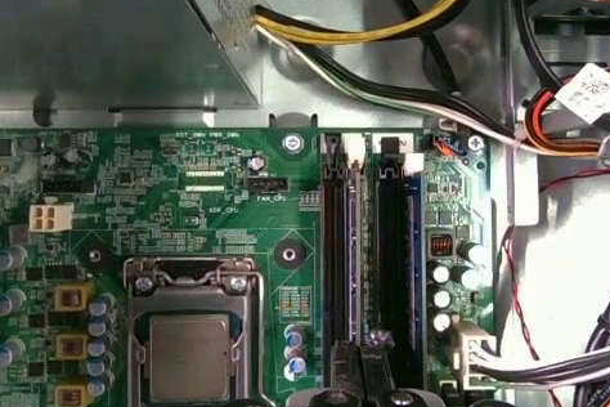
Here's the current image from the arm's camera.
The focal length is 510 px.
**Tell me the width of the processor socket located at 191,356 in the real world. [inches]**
1.2 inches

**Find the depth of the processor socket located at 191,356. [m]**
0.191 metres

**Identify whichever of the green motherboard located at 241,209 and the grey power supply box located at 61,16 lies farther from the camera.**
the green motherboard

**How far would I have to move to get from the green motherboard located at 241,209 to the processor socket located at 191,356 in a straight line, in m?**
0.058 metres

